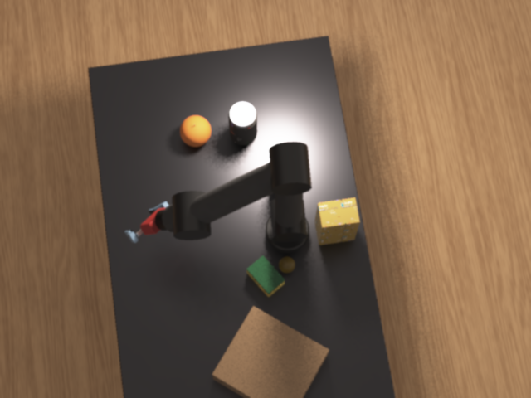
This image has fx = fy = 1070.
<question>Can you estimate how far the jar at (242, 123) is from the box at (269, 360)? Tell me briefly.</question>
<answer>0.62 m</answer>
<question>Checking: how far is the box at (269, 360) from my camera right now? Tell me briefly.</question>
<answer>Looks like 2.65 m.</answer>
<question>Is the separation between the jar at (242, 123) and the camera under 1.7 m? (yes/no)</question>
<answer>No.</answer>
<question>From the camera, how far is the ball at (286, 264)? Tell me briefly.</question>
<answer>About 2.77 m from the camera.</answer>
